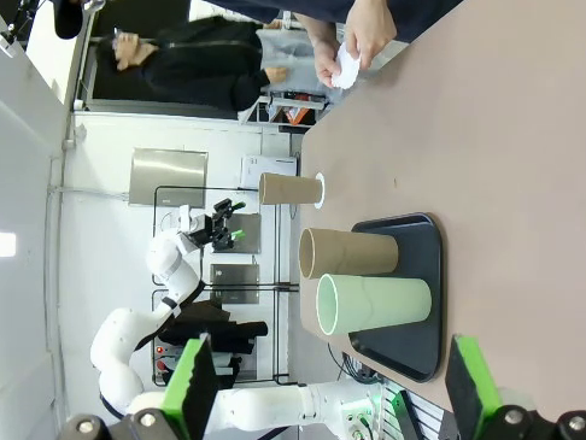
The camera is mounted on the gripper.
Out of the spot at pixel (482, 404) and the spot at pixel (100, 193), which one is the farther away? The spot at pixel (100, 193).
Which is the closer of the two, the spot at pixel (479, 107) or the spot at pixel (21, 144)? The spot at pixel (479, 107).
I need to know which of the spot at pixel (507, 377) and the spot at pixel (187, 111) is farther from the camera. The spot at pixel (187, 111).
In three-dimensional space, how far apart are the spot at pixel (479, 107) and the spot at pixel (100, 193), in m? 4.444 meters.
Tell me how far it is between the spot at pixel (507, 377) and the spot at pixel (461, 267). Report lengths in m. 0.168 meters.
